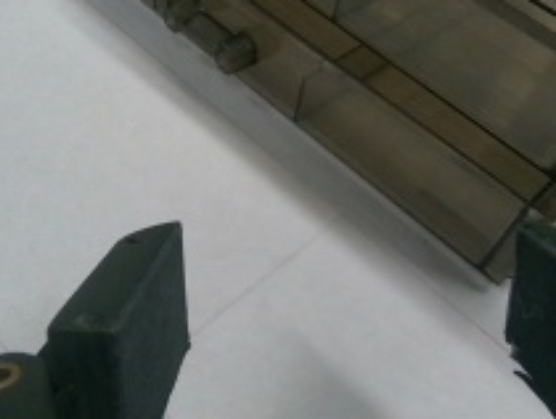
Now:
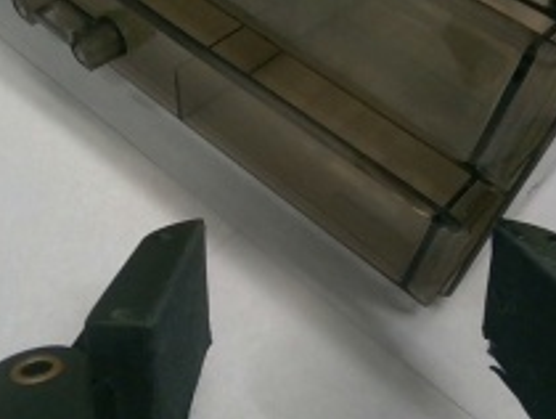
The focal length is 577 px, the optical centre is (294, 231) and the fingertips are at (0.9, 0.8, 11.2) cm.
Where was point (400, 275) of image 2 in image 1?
[479, 257]
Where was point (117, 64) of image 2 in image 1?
[246, 71]
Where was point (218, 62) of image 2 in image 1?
[343, 75]
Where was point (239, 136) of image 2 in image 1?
[349, 136]
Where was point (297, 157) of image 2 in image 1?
[400, 156]
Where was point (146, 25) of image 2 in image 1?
[279, 40]
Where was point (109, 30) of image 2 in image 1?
[247, 43]
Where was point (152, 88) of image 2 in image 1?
[271, 94]
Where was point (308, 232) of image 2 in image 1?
[397, 219]
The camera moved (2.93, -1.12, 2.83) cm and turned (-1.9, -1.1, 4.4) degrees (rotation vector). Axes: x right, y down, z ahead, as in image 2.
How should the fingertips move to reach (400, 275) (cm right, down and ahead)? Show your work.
Match in image 1: (479, 257)
Lens distortion: small
Corrected for the turn = (479, 257) rotated by (1.9, 1.1, -4.4) degrees = (492, 223)
Parallax in x = 492 - 400 = 92 px
Pixels from centre = 492 - 294 = 198 px
Depth = (focal length × move right - pixels from centre × move ahead) / parallax = (577 × 2.93 - 198 × 2.83) / 92 = (1690.61 - 560.34) / 92 = 1130.27 / 92 = 12.3 cm
Right of the camera = (x - centre x) × depth / focal length = (400 - 294) × 12.3 / 577 = 2.3 cm
Down from the camera = (y - centre y) × depth / focal length = (275 - 231) × 12.3 / 577 = 0.9 cm
Offset = (right, down, depth) - fingertips = (2.3, 0.9, 12.3) - (0.9, 0.8, 11.2) = (1.4, 0.1, 1.1) cm
Between the fingers? maybe
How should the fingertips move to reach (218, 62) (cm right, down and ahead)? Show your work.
Match in image 1: (343, 75)
Lens distortion: small
Corrected for the turn = (343, 75) rotated by (1.9, 1.1, -4.4) degrees = (342, 50)
Parallax in x = 342 - 218 = 124 px
Pixels from centre = 342 - 294 = 48 px
Depth = (focal length × move right - pixels from centre × move ahead) / parallax = (577 × 2.93 - 48 × 2.83) / 124 = (1690.61 - 135.84) / 124 = 1554.77 / 124 = 12.5 cm
Right of the camera = (x - centre x) × depth / focal length = (218 - 294) × 12.5 / 577 = -1.6 cm
Down from the camera = (y - centre y) × depth / focal length = (62 - 231) × 12.5 / 577 = -3.7 cm
Offset = (right, down, depth) - fingertips = (-1.6, -3.7, 12.5) - (0.9, 0.8, 11.2) = (-2.5, -4.5, 1.3) cm
Between the fingers? no
